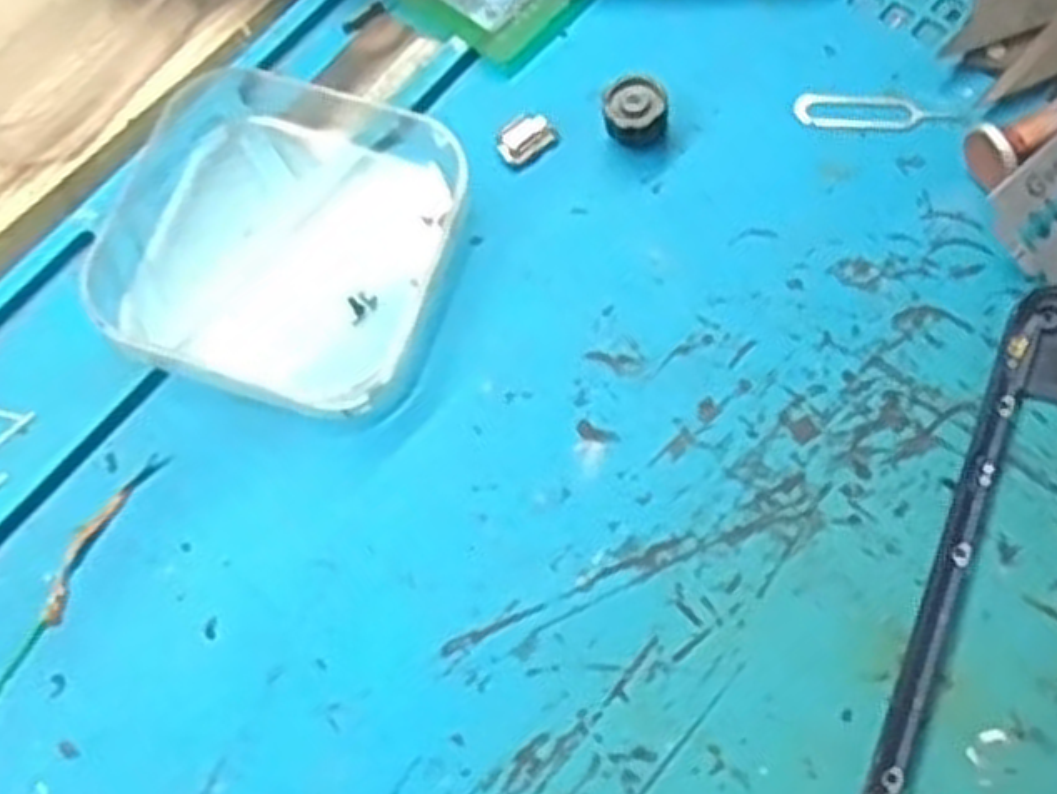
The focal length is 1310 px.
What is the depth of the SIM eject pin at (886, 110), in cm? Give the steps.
Opposite edges: (791, 110), (958, 118)
Actual size ~ 3.5 cm
Size in the image = sqrt((958 - 791)**2 + (118 - 110)**2) = 167 px
Depth = focal length * actual size / size in the image = 1310 * 3.5 / 167 = 27.5 cm
